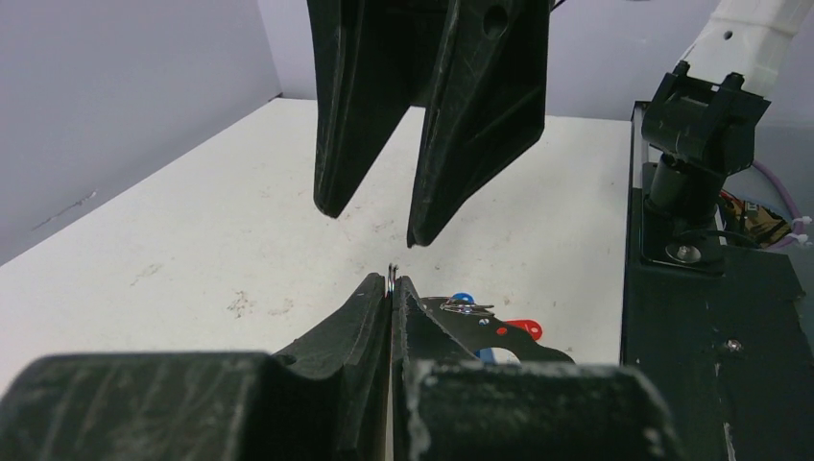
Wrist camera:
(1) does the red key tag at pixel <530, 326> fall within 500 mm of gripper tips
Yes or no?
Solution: yes
